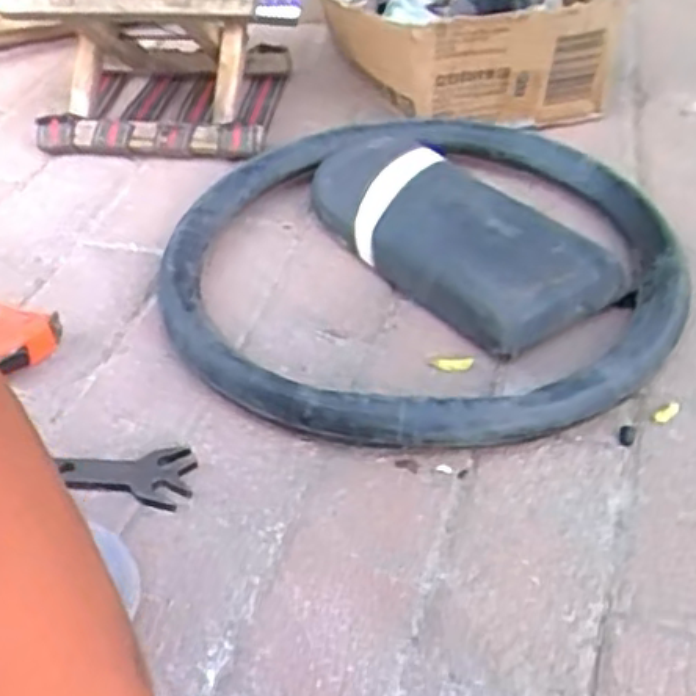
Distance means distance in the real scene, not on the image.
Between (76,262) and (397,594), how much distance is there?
1.498ft

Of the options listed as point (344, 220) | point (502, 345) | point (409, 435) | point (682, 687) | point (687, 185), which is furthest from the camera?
point (687, 185)

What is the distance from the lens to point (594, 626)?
0.502 m

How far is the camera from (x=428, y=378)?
0.672 meters

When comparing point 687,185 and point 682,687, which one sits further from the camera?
point 687,185

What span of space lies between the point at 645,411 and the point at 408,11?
582 millimetres

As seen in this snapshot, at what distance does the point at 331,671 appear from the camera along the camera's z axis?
482 mm

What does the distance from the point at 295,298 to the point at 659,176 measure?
1.364ft

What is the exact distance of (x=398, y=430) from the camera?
590 millimetres

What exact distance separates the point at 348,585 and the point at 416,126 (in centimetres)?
52.1

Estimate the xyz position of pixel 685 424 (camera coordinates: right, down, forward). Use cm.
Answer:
(24.0, 5.4, 62.0)

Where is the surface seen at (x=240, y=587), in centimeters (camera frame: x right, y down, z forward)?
(-6.6, 14.6, 52.7)

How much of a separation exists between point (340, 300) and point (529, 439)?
0.219 m

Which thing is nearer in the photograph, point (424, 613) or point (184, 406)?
point (424, 613)

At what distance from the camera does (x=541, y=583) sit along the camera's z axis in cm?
52.3

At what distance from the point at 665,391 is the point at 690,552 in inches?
5.67

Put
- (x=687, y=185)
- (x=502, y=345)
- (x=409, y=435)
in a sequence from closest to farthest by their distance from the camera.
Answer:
(x=409, y=435), (x=502, y=345), (x=687, y=185)

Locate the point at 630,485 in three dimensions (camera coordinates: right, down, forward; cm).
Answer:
(18.9, 9.2, 58.2)

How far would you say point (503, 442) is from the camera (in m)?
0.595

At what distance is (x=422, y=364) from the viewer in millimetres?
675

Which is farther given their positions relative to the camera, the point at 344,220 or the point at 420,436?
the point at 344,220

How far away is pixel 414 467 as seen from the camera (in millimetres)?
596

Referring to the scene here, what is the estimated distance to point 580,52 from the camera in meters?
0.932
